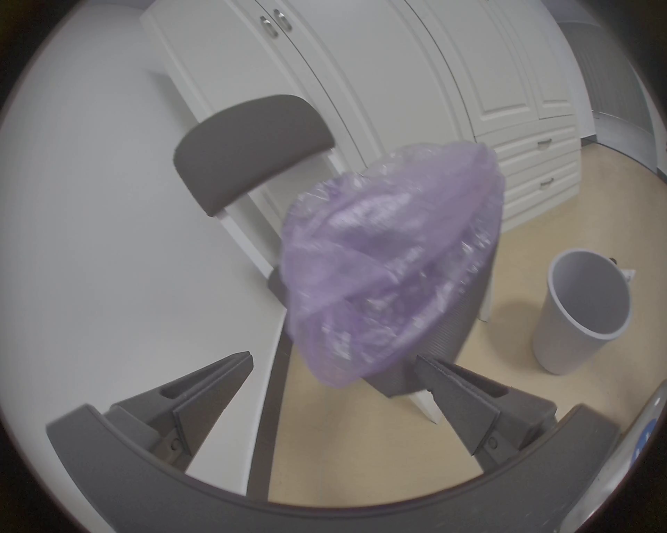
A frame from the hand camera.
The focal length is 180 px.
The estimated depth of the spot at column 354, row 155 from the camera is 50 centimeters.
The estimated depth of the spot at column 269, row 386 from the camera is 57 centimeters.
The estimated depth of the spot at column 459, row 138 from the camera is 43 centimeters.
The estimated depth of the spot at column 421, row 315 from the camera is 10 centimeters.
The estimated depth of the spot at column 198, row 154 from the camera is 27 centimeters.
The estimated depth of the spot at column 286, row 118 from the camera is 36 centimeters.
